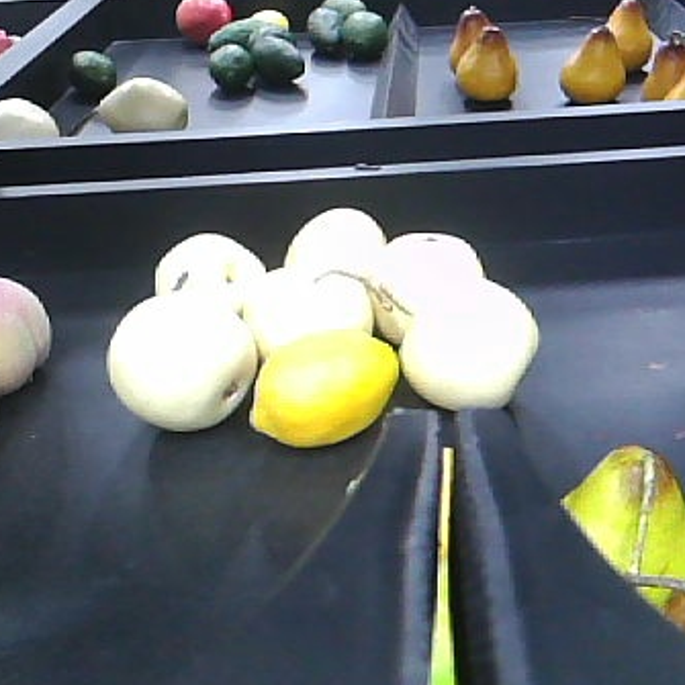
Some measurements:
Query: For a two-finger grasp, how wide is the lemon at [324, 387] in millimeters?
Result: 81 mm.
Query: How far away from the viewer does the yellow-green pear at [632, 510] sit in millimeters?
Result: 427 mm.
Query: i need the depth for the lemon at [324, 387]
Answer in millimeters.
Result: 578 mm.
